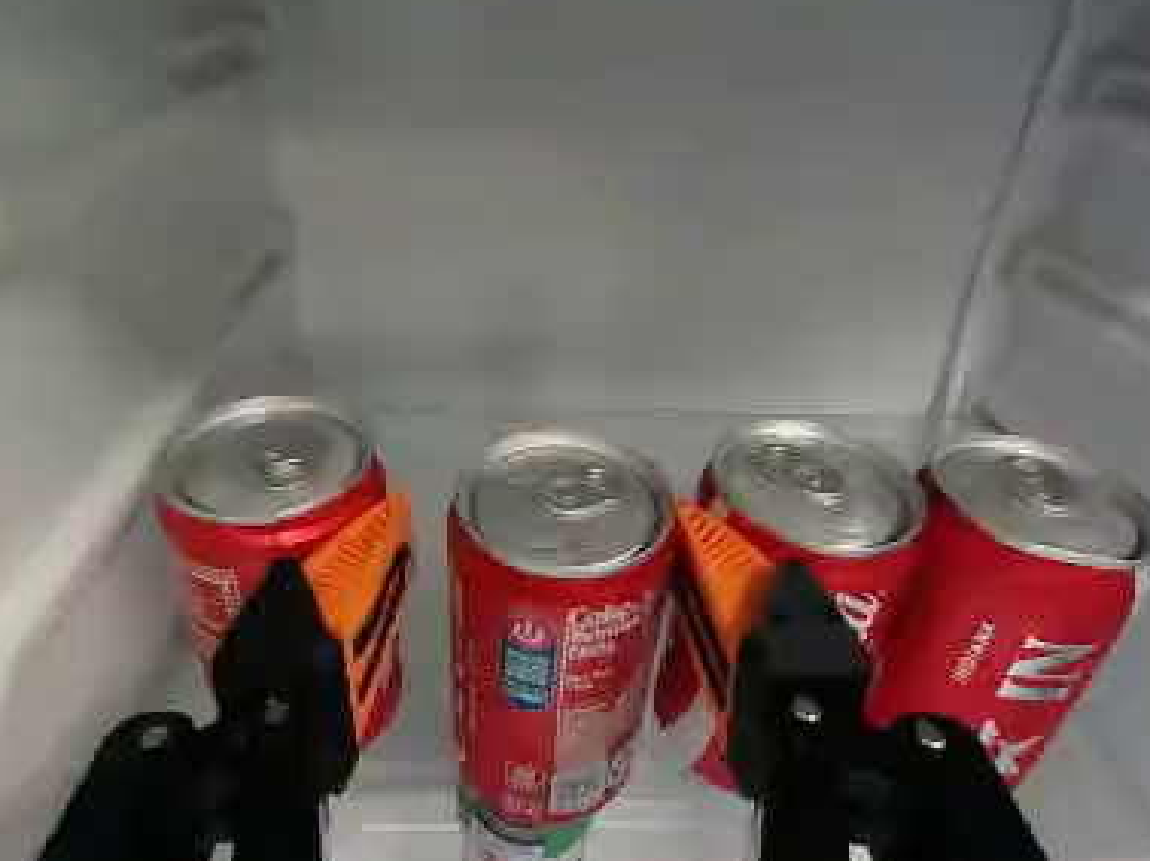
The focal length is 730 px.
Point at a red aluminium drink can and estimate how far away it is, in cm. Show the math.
Location: (269, 476)
Edge pixels: (179, 564), (341, 411)
Size in the image = √((341 − 179)² + (564 − 411)²) = 223 px
Physical size ≈ 5.4 cm
Distance = focal length × physical size ÷ size in the image = 730 × 5.4 ÷ 223 = 17.7 cm
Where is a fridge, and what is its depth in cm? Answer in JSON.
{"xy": [634, 44], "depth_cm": 33.1}
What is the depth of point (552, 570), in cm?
15.5
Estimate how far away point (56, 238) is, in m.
0.180
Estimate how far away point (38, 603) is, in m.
0.171
